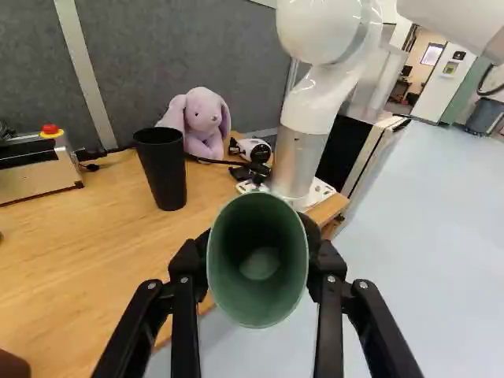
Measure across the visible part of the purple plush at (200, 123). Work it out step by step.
Actual size ≈ 20.9 cm
Opposite edges: (169, 103), (226, 139)
Apparent size = √((226 − 169)² + (139 − 103)²) = 67 px
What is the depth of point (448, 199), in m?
2.08
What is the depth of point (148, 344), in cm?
10.2
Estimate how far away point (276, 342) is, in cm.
84.1
